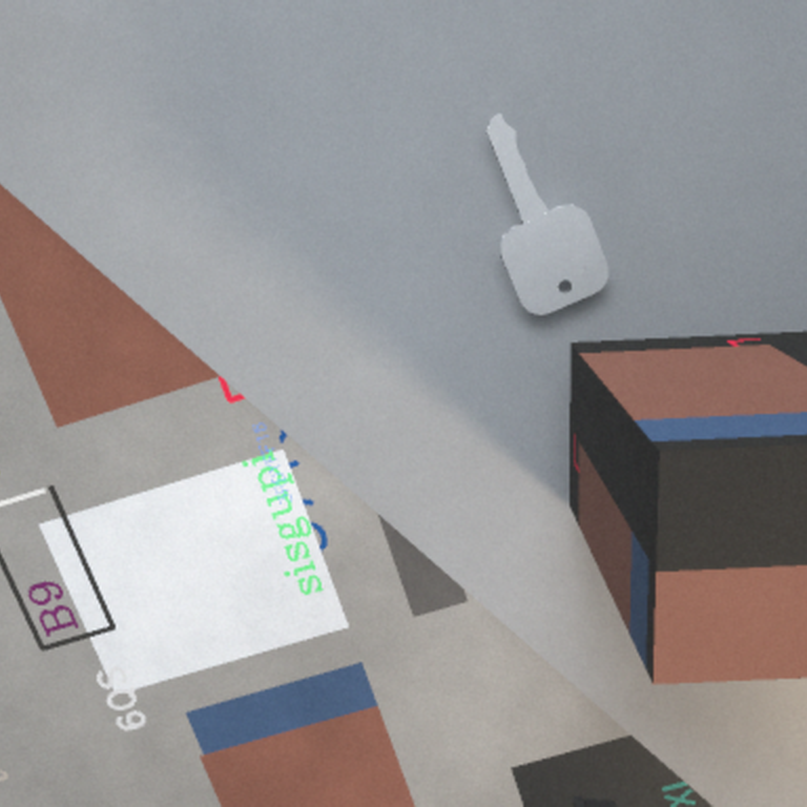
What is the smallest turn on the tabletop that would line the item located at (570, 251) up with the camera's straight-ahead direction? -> 21 deg
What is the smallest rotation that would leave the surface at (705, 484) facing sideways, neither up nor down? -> 90 deg
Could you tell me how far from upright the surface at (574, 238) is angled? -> 90 deg
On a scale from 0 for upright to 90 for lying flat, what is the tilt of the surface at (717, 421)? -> 0 deg
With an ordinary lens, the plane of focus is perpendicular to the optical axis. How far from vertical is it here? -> 74 deg
